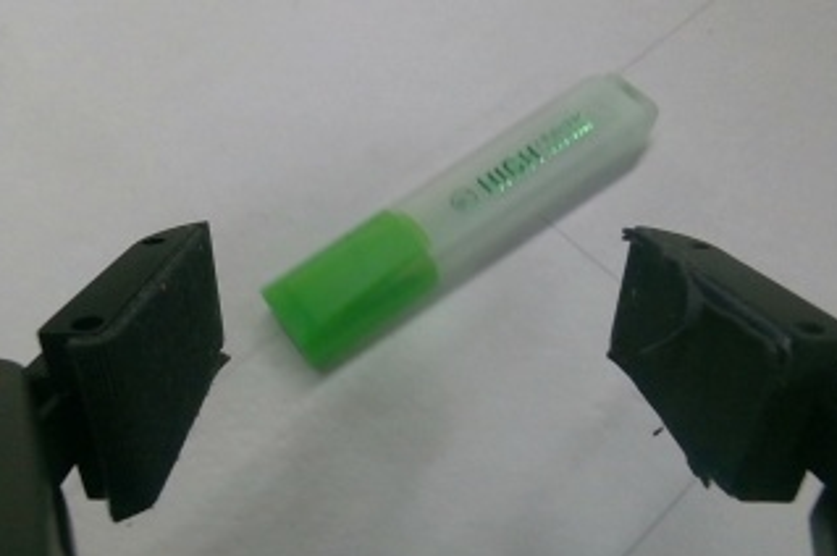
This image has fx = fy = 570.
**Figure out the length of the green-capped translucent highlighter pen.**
0.117 m.

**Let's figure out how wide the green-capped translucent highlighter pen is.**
0.025 m.

